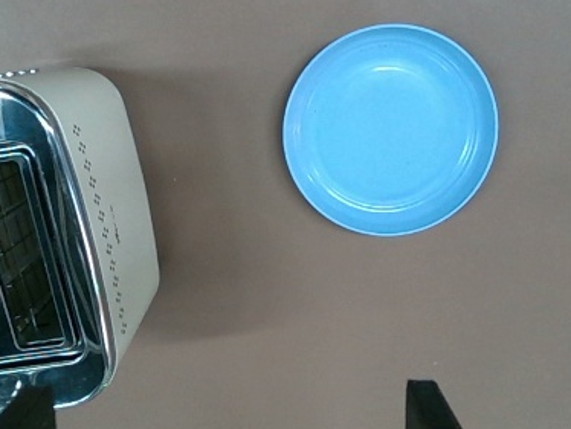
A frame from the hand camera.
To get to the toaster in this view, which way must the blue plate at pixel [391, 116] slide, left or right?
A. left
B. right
A
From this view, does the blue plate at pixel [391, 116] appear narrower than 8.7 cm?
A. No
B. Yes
A
